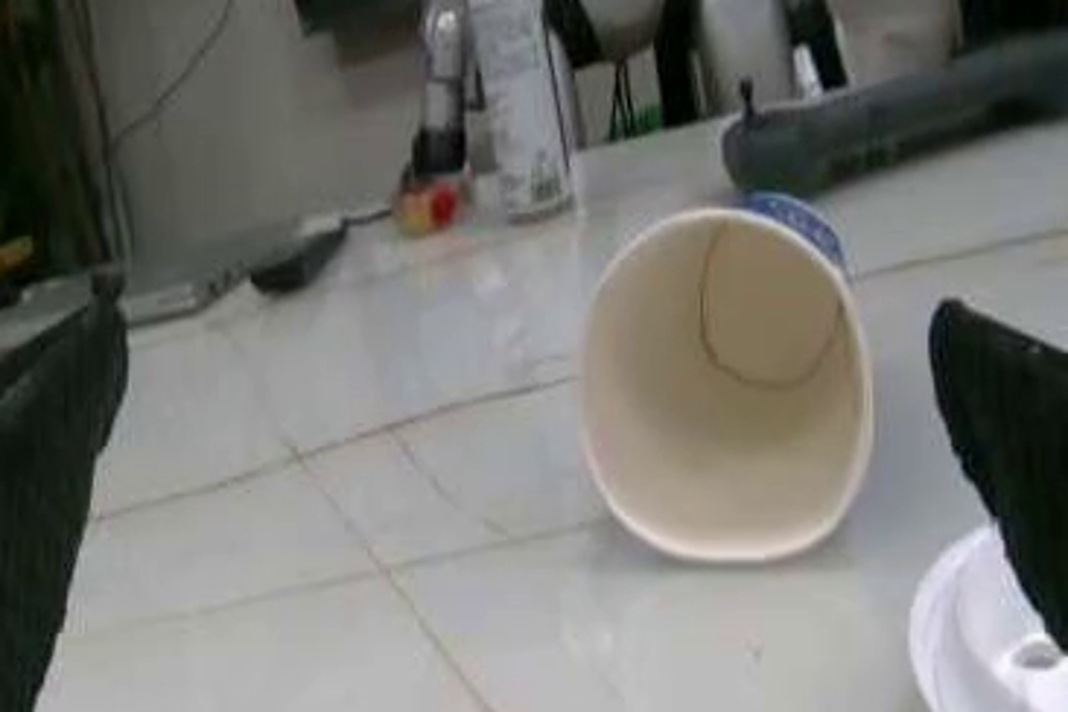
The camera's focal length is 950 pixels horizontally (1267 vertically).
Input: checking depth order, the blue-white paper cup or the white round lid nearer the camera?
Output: the white round lid
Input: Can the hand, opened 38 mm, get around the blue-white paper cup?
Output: no
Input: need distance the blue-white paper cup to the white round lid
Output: 117 mm
